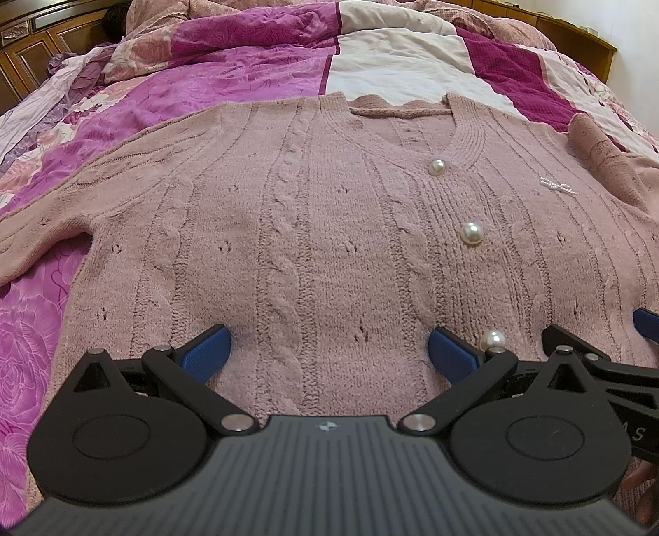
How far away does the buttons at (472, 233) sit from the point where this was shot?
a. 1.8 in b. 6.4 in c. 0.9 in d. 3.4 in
b
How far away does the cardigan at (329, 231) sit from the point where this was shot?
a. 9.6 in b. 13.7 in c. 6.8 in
c
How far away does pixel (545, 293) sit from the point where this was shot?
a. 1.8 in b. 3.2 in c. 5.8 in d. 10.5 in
c
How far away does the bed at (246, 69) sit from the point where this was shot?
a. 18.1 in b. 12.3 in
a
